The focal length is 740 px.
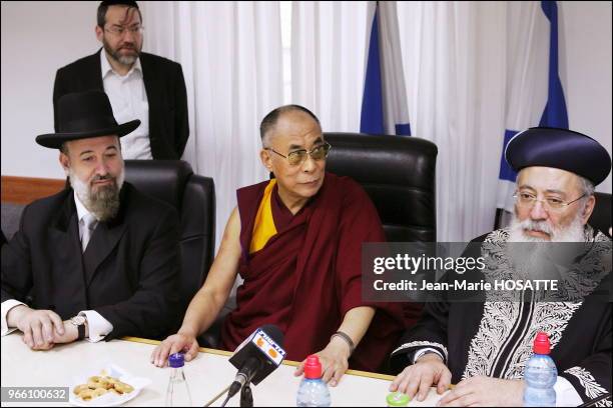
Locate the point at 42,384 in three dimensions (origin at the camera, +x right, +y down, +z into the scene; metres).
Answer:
(-0.63, 0.43, 1.78)

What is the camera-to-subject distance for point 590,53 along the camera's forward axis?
12.4 feet

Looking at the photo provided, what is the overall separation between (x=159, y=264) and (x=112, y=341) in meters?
0.36

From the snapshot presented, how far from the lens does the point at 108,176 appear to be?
7.55 ft

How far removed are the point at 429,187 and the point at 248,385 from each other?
4.31 feet

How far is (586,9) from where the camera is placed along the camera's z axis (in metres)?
3.75

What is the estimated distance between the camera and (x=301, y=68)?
13.0ft

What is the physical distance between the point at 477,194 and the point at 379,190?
1.37 metres

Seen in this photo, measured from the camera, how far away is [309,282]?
2.45 metres

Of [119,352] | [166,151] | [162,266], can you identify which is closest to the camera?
[119,352]

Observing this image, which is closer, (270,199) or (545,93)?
(270,199)

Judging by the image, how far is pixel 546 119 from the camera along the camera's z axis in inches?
143

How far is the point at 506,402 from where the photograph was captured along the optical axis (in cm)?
163

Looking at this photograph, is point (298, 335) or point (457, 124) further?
point (457, 124)

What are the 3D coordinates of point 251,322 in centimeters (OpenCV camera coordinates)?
(-19, 41, 253)

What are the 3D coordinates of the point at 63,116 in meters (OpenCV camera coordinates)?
(-0.77, -0.28, 2.35)

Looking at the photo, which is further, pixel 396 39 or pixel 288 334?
pixel 396 39

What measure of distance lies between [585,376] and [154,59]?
101 inches

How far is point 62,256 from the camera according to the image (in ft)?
7.63

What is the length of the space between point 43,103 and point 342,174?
9.60ft

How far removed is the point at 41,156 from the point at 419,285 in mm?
3223

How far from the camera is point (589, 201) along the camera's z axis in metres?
2.01

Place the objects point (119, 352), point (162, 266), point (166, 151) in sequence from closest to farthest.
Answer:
point (119, 352), point (162, 266), point (166, 151)
